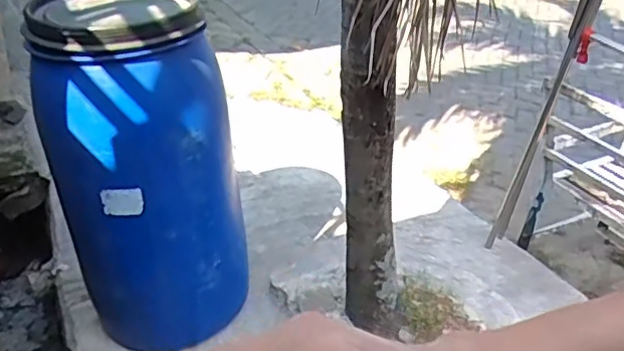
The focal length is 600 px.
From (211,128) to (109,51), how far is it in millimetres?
313

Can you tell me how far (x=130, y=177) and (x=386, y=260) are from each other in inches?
26.96

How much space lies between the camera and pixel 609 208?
2103 millimetres

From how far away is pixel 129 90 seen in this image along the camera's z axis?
4.566ft

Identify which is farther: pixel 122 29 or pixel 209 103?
pixel 209 103

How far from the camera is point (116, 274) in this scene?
1.673 m

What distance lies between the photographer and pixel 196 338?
1.840 meters

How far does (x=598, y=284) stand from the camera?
2.385 m

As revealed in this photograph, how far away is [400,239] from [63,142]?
49.18 inches

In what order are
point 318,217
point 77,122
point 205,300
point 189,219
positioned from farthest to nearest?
point 318,217 > point 205,300 > point 189,219 > point 77,122

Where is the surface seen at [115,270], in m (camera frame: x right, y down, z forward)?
(-0.531, 0.255, 1.670)

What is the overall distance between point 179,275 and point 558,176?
1.436m

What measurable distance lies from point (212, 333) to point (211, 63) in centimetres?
82.4

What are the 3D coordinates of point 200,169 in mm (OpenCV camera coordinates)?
(-281, -16, 1542)

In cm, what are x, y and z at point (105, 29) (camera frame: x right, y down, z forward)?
(-44.8, -31.6, 132.4)

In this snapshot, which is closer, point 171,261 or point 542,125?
point 171,261

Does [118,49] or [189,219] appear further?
[189,219]

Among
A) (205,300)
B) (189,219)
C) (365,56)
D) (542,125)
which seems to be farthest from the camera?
(542,125)

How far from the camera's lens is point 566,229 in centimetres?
247.6

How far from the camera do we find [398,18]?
118.5 centimetres

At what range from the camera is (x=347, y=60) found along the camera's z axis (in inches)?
50.26

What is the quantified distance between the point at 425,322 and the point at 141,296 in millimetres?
814

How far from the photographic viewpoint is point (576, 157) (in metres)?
2.169
